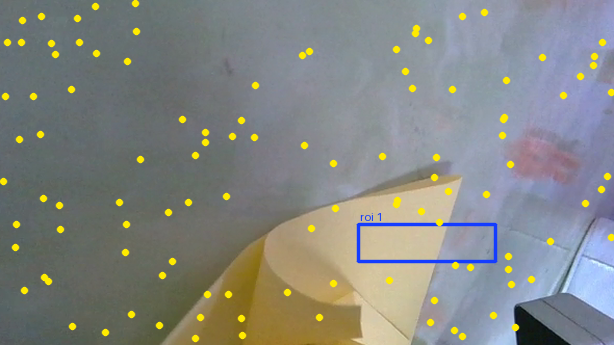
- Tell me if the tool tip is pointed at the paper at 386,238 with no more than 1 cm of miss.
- No.
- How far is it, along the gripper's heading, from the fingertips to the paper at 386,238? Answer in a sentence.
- It's 1.6 cm.
